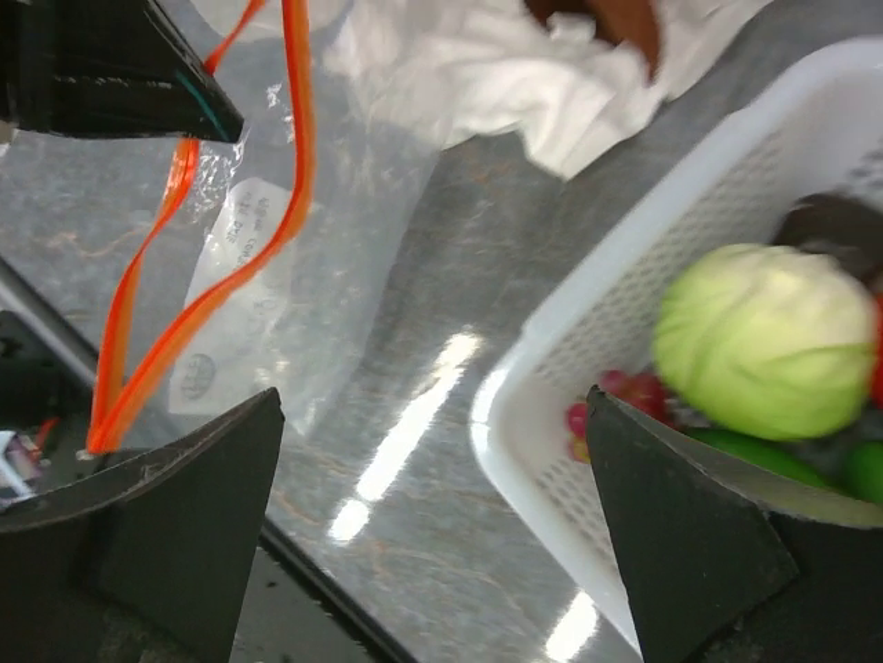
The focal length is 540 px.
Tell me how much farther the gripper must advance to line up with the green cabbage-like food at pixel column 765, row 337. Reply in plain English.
I'd say 6.6 centimetres.
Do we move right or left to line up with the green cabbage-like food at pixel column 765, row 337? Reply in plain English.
Right, as far as I can tell.
